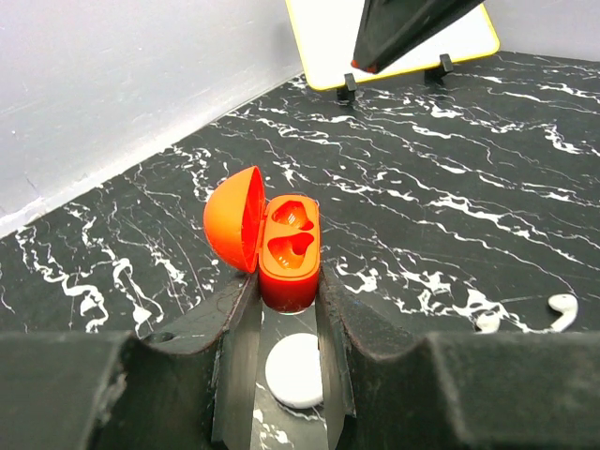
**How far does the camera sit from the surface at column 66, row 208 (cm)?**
47.0cm

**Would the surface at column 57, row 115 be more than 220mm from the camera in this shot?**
yes

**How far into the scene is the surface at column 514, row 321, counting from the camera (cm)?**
26.3cm

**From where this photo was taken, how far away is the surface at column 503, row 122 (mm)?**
452mm

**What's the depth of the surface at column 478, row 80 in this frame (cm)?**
54.7cm

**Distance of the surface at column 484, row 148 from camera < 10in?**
no

